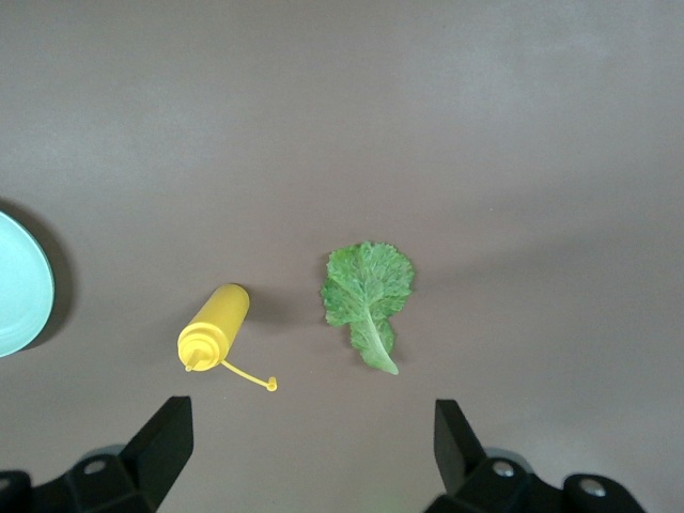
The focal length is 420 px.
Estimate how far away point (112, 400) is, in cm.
54.6
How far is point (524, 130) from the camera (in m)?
0.50
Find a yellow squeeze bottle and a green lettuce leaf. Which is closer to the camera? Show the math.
Yellow squeeze bottle: pixel (205, 341), depth ≈ 37.7 cm
Green lettuce leaf: pixel (367, 288), depth ≈ 51.3 cm
Comparison: 37.7 < 51.3
Closer: yellow squeeze bottle
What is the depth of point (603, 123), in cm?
50.3
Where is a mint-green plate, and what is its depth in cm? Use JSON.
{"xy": [27, 283], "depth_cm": 49.3}
